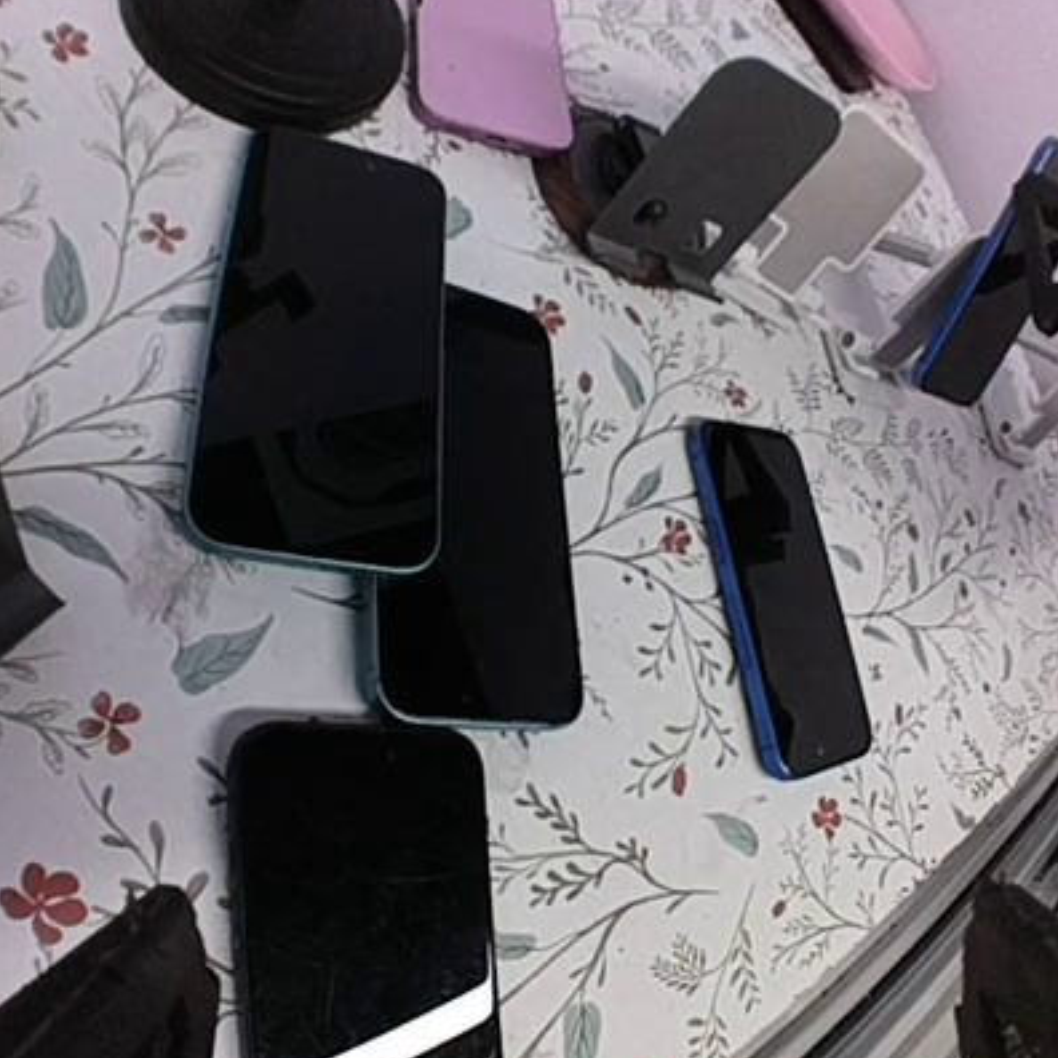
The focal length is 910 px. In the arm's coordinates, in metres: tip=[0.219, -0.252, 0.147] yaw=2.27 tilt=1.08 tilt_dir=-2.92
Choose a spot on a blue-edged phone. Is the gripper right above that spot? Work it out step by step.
Blue-edged phone: pixel (754, 487)
Going straight down, the gripper lands at: (203, 903)
Offset right in the picture ≈ 0.202 m
Offset up in the picture ≈ 0.170 m
Picture right, in the arm's axes = (cos(yaw), sin(yaw)) = (cos(2.27), sin(2.27)) = (-0.644, 0.765)
Picture up, in the arm's axes = (-sin(yaw), cos(yaw)) = (-0.765, -0.644)
Move = offset right × picture right + offset up × picture up = 0.202 × (-0.644, 0.765) + 0.170 × (-0.765, -0.644) = (-0.260, 0.045) m
Target = tip + move = (0.219, -0.252) + (-0.260, 0.045) = (-0.041, -0.207) m
Distance to move = √((-0.260)² + 0.045²) = 0.264 m
Lined up (within 0.02 m)? 0.264 ≥ 0.02, so no
